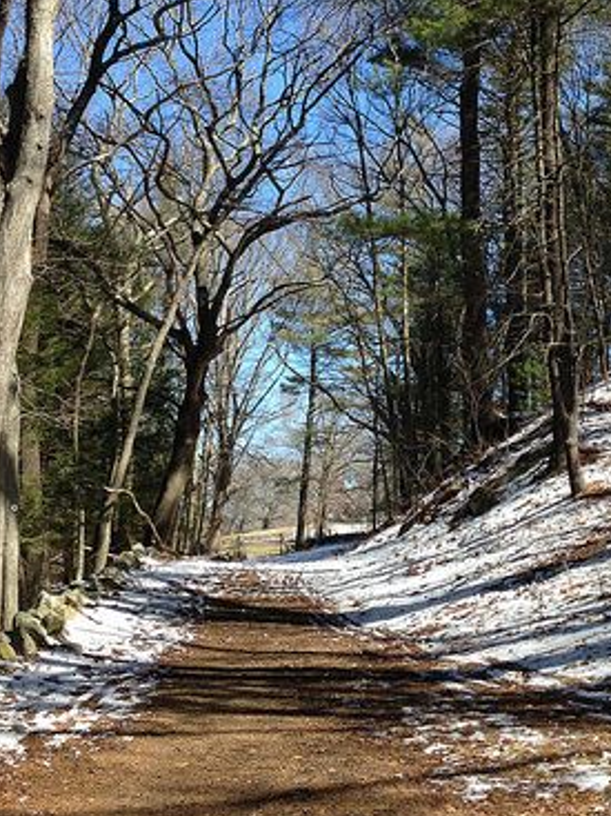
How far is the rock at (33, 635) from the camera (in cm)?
750.0
